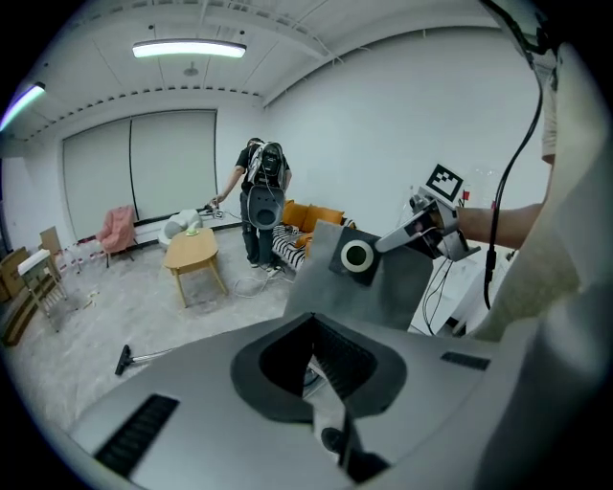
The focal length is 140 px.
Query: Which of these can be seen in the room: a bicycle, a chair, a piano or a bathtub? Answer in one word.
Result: Chair
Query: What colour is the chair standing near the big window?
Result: The chair is pink.
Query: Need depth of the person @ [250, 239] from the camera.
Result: Looks like 1.72 m.
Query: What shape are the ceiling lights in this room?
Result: They are long and narrow, like tubes.
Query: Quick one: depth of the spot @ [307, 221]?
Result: 1.83 m or so.
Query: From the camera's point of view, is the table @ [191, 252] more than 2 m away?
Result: No
